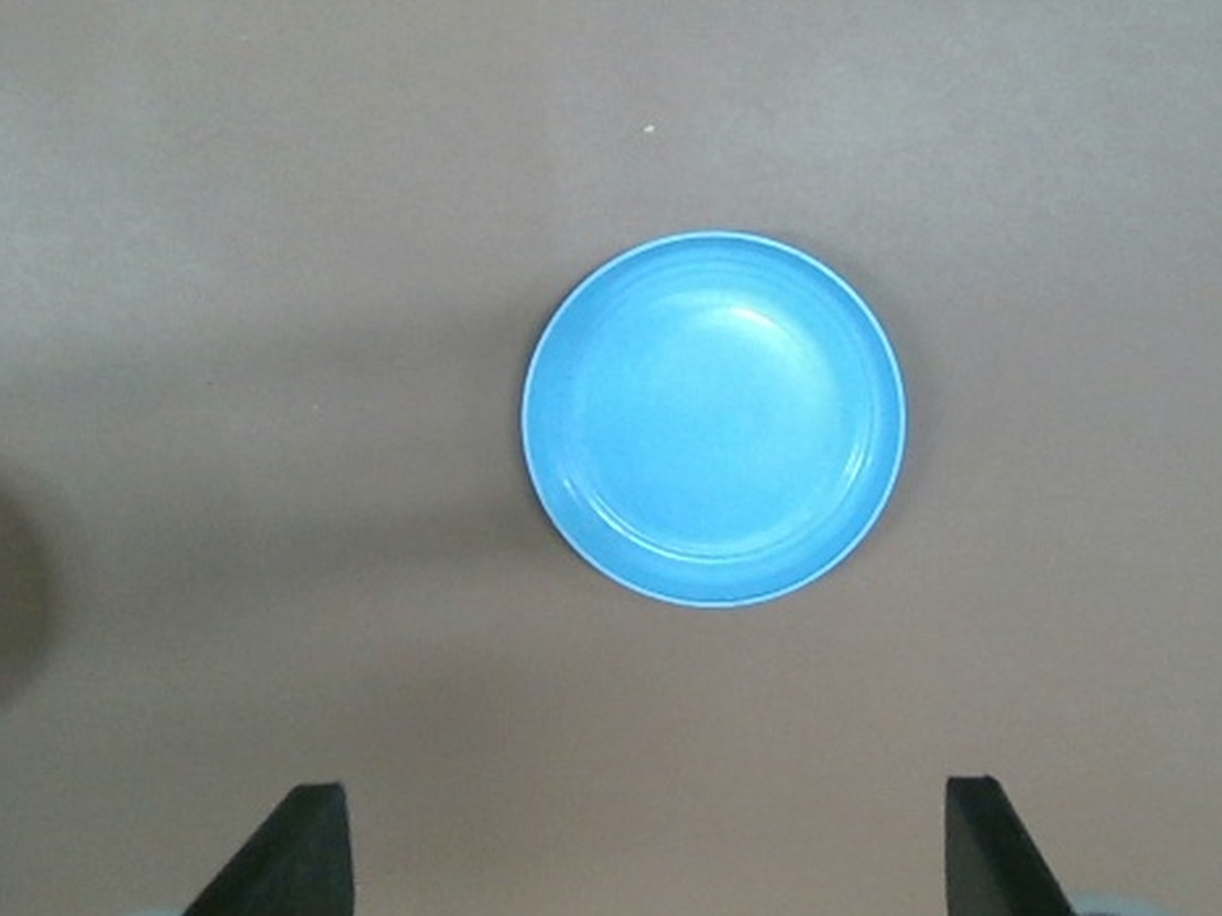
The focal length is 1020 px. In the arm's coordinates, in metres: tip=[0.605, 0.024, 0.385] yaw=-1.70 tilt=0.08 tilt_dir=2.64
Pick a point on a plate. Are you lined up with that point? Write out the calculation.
Plate: at (713, 391)
Where the gripper would land: (708, 406)
Offset right in the picture ≈ 0.003 m
Offset up in the picture ≈ 0.007 m
Picture right, in the arm's axes = (cos(yaw), sin(yaw)) = (cos(-1.70), sin(-1.70)) = (-0.129, -0.992)
Picture up, in the arm's axes = (-sin(yaw), cos(yaw)) = (0.992, -0.129)
Move = offset right × picture right + offset up × picture up = 0.003 × (-0.129, -0.992) + 0.007 × (0.992, -0.129) = (0.007, -0.004) m
New position = tip + move = (0.605, 0.024) + (0.007, -0.004) = (0.612, 0.020) m
Length of the move = √(0.007² + (-0.004)²) = 0.008 m
Lined up (within 0.02 m)? 0.008 < 0.02, so yes
